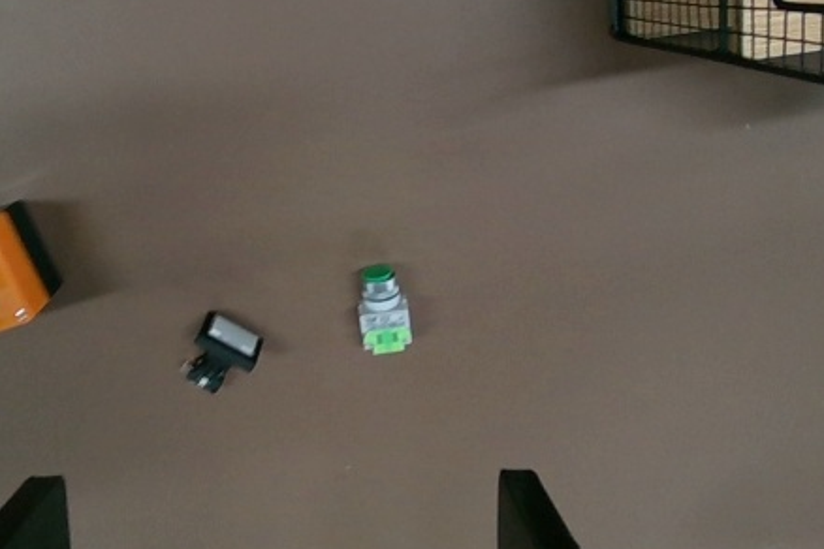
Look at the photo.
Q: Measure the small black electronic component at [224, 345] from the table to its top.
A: 1.3 inches
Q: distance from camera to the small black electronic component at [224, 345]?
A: 22.0 inches
